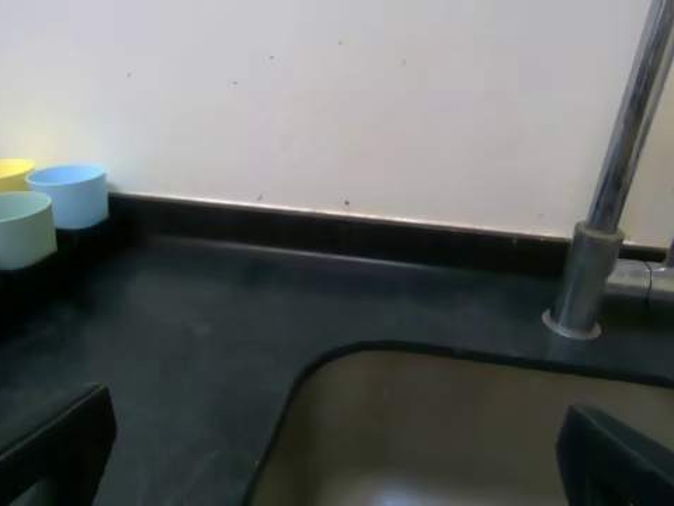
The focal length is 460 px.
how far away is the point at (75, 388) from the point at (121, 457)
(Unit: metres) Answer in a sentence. The distance separating the point at (121, 457) and the point at (75, 388) is roughly 0.08 metres.
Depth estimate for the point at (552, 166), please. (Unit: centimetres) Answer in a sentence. The estimated depth of the point at (552, 166) from the camera is 45 centimetres.
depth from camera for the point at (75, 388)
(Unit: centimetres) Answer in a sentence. Measured from the camera, the point at (75, 388) is 33 centimetres away.
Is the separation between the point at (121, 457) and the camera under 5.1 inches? No
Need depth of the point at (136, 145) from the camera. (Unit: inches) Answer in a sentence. From the lens, the point at (136, 145) is about 20 inches away.
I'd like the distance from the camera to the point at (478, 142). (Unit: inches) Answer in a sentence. The z-distance from the camera to the point at (478, 142) is 18 inches.
